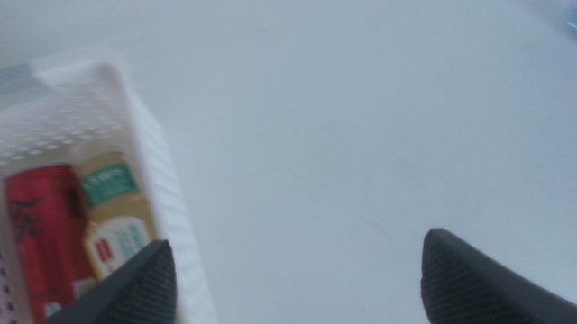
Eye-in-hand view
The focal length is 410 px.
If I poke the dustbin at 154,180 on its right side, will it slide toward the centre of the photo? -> no
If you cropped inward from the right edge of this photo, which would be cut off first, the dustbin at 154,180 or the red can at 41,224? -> the dustbin
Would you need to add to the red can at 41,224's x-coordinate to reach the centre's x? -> yes
